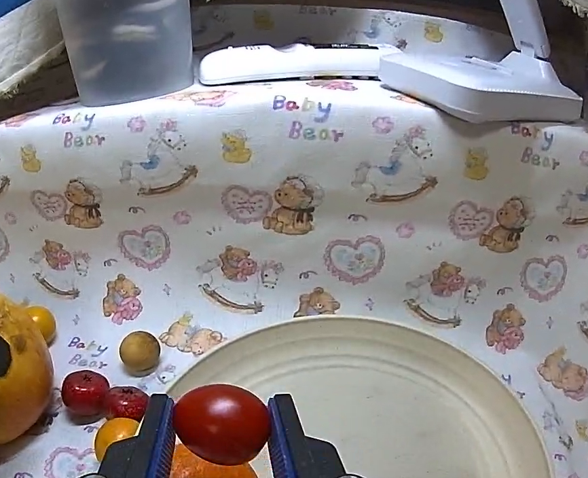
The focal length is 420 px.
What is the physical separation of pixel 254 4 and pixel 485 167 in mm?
209

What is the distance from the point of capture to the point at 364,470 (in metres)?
0.173

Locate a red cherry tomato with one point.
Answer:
(221, 423)

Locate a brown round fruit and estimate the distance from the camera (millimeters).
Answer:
(140, 352), 222 millimeters

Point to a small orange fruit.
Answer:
[116, 433]

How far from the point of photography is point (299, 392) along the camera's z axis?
0.214 metres

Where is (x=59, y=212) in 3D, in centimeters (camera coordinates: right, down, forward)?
(-15.4, -2.2, 24.6)

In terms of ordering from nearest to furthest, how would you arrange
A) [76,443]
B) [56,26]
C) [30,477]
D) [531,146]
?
[30,477]
[76,443]
[531,146]
[56,26]

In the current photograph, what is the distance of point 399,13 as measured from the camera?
0.280m

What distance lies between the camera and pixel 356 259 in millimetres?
251

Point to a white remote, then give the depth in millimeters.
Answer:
(289, 62), 247 millimeters

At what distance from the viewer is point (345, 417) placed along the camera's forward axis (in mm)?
201

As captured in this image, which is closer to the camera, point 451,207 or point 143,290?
point 451,207

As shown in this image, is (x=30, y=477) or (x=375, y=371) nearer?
(x=30, y=477)

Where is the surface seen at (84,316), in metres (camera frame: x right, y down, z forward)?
(-0.147, 0.052, 0.264)

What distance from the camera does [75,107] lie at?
0.233m

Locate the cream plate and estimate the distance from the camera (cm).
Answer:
[459,405], 20.4 cm

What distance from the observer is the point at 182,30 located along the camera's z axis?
0.753 ft

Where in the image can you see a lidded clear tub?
(123, 17)

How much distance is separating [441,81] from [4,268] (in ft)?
1.066

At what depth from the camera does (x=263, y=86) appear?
228 mm

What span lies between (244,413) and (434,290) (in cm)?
18.5
